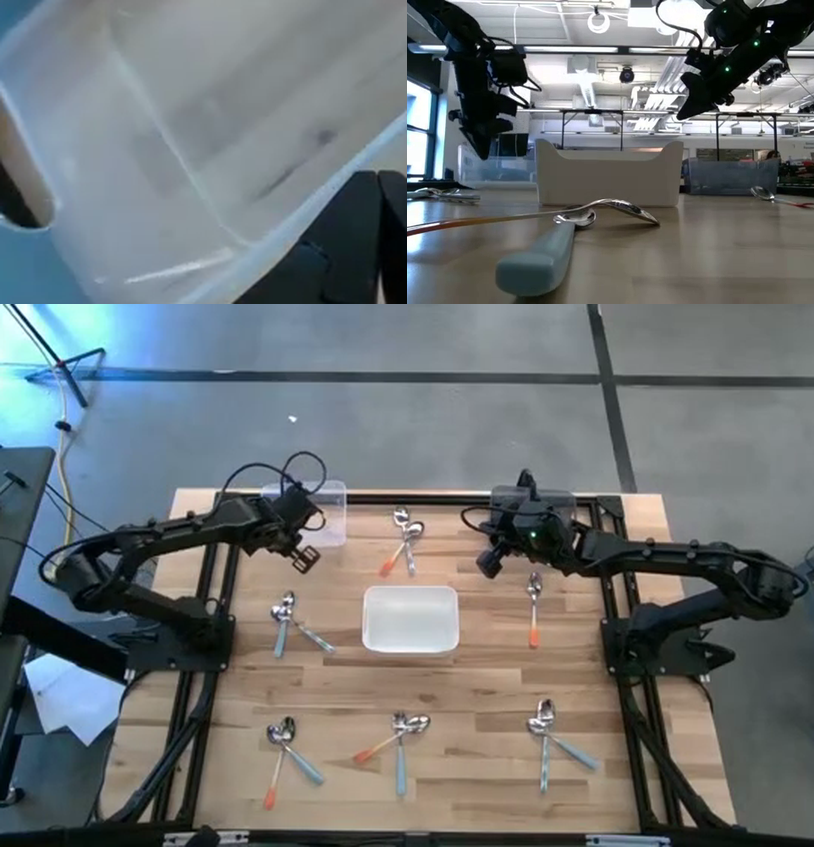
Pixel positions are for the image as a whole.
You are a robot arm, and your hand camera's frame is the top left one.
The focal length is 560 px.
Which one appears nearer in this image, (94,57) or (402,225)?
(402,225)

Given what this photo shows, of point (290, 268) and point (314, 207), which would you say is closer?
point (290, 268)

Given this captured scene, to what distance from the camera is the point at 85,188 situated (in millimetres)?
226

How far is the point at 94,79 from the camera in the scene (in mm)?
218

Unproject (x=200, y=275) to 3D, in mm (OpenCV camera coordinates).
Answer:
(0, 43, 206)

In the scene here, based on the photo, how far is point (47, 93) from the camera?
0.230m

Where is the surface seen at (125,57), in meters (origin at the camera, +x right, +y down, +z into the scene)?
(-0.027, -0.035, 0.212)

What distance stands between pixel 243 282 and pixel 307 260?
134 millimetres

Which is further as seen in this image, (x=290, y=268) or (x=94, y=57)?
(x=94, y=57)

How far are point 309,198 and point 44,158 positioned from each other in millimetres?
108

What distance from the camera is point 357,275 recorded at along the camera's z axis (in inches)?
2.50

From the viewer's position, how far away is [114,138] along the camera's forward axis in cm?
21.7

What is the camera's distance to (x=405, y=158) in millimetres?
168

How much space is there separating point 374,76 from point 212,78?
0.057m

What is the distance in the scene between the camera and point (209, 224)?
0.203 meters

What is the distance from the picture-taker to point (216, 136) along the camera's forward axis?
0.651ft

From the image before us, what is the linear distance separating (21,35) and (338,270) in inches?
7.62
